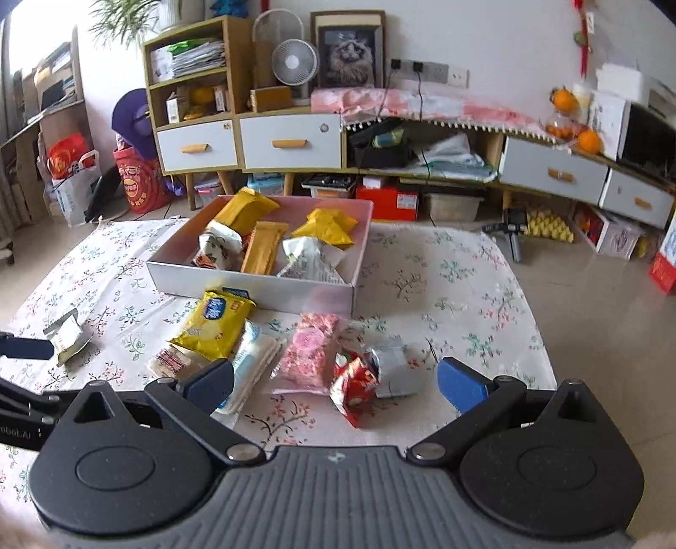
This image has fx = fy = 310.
Query: closer to camera: the point at [235, 81] or the red pack near [353, 386]? Answer in JSON.
Result: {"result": "red pack near [353, 386]"}
Query: Where in the image can you see the pink pack? Answer in JSON.
Result: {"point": [310, 352]}
Query: The point at [480, 189] or the yellow chip bag near [215, 322], farther from camera? Answer in JSON.
Result: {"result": "point at [480, 189]"}
Query: In terms of depth, which comes first from the camera: the silver pack near [392, 367] or the point at [158, 139]? Answer in JSON.
Result: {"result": "silver pack near [392, 367]"}
